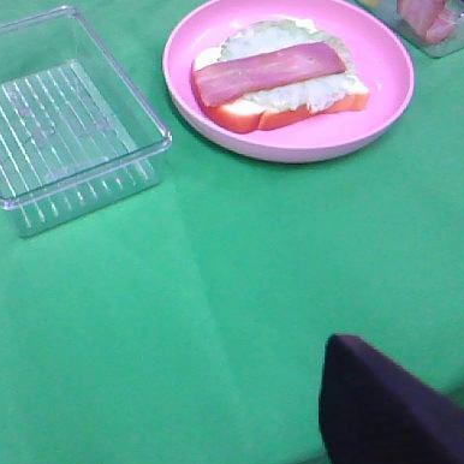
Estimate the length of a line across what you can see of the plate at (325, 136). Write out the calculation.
Physical size ≈ 20.7 cm
Edge pixels: (165, 75), (412, 75)
Size in the image = 412 - 165 = 247 px
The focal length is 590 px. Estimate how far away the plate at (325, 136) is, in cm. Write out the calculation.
Depth = focal length · physical size / size in the image = 590 · 20.7 / 247 = 49.4 cm
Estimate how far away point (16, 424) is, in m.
0.358
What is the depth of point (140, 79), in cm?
54.5
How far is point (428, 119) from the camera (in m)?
0.510
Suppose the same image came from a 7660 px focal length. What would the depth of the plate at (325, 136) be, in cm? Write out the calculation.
Depth = focal length · physical size / size in the image = 7660 · 20.7 / 247 = 642.0 cm
